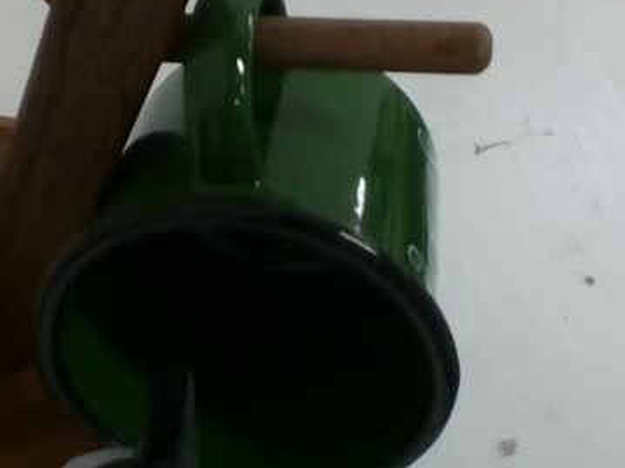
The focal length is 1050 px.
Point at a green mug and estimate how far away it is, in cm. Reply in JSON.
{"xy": [253, 260], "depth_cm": 29.6}
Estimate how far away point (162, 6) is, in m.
0.185
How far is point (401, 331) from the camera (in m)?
0.234
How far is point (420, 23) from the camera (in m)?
0.189
